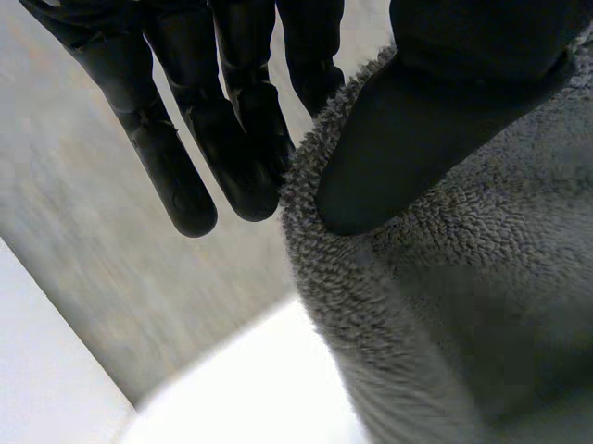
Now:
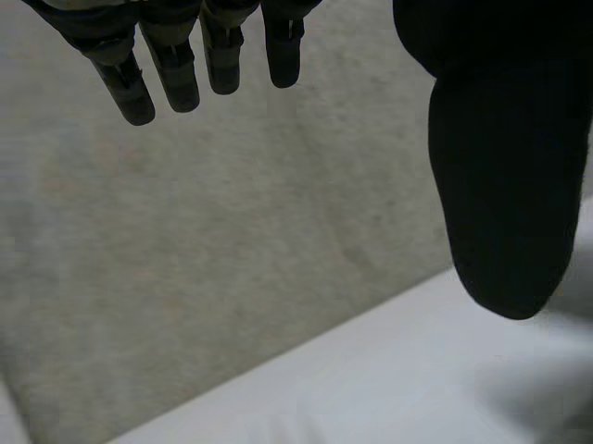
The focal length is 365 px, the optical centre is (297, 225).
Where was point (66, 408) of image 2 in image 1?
[135, 351]
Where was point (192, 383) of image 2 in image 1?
[238, 316]
